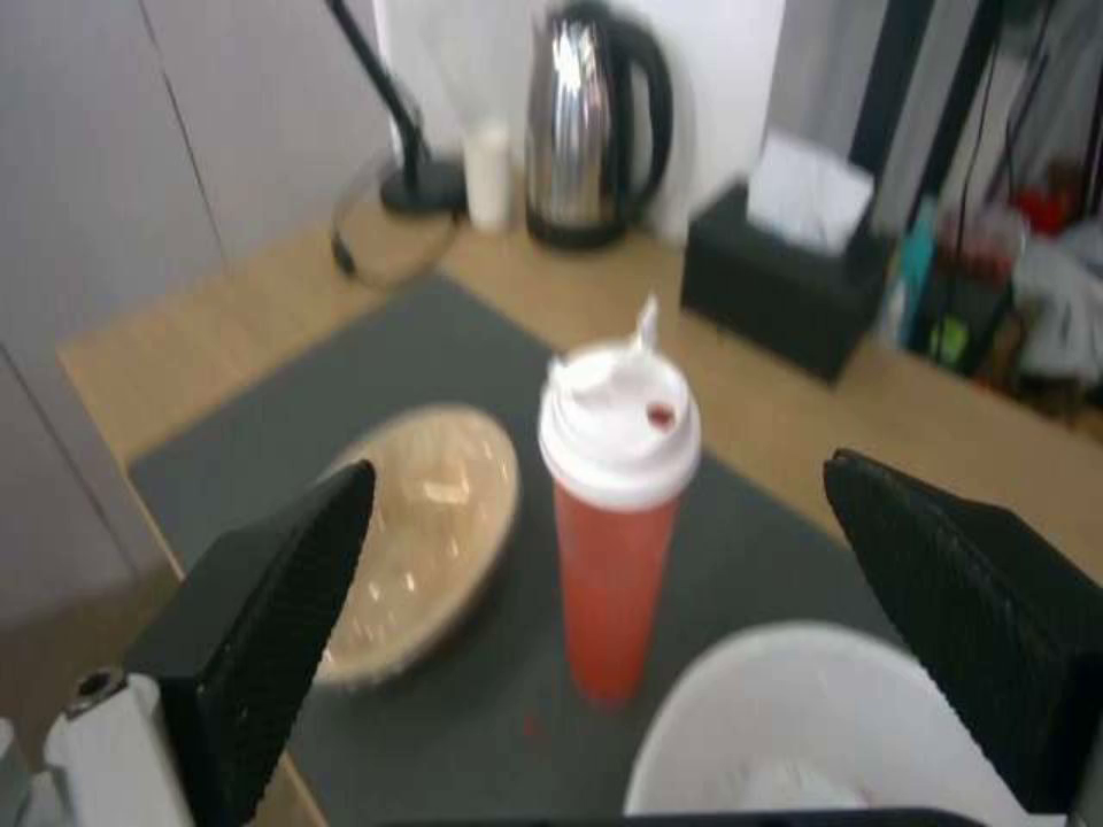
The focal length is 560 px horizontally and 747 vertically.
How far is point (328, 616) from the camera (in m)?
0.101
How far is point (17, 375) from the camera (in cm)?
106.5
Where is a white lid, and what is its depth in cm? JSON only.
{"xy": [610, 449], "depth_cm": 28.3}
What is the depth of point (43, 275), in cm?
102.7
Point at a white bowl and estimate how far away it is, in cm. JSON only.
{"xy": [799, 716], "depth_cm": 35.1}
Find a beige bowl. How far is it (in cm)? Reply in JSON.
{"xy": [442, 457], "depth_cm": 47.5}
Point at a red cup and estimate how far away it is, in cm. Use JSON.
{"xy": [610, 549], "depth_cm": 30.5}
